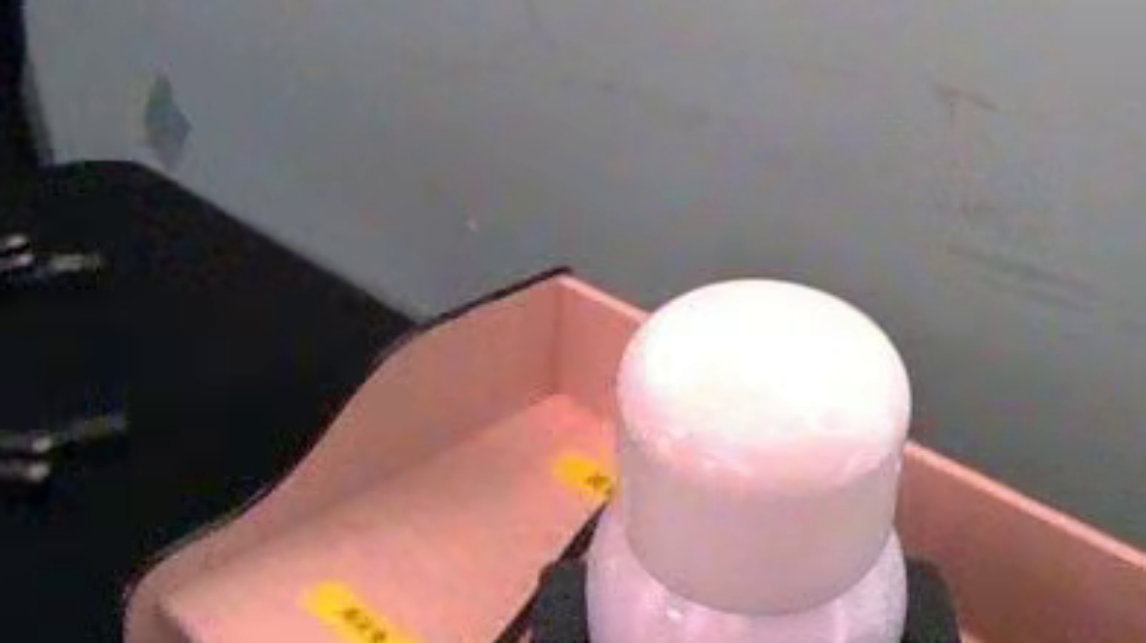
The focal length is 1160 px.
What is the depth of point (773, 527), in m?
0.12
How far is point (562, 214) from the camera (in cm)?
58.8
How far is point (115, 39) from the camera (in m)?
0.86
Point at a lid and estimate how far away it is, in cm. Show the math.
Pixel: (761, 396)
Edges: (763, 282), (763, 612)
Apparent size = 612 - 282 = 330 px
Real size ≈ 3.7 cm
Distance = focal length × real size / apparent size = 1160 × 3.7 / 330 = 13.0 cm
